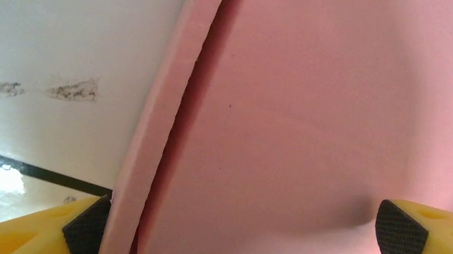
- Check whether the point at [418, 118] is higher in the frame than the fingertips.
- Yes.
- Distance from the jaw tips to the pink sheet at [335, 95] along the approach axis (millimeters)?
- About 28mm.
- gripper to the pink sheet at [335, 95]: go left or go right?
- Right, that's it.
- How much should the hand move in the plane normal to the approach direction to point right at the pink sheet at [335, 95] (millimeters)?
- Shift 32mm to the right and 27mm up.
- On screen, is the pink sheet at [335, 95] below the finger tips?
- No.
